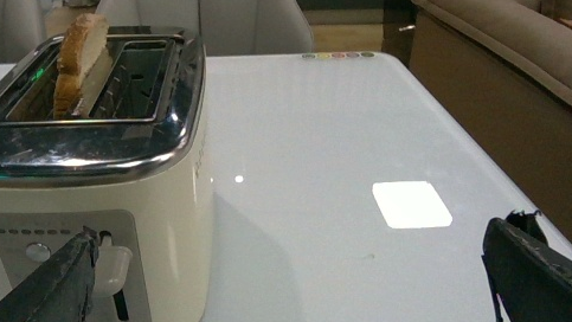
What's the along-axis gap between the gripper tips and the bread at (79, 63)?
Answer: ~237 mm
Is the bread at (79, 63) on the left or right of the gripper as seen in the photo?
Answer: left
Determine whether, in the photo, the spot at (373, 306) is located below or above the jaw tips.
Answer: below
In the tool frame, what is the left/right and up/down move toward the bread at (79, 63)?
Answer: left 117 mm / down 58 mm
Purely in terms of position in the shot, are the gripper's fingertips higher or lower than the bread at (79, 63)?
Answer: lower
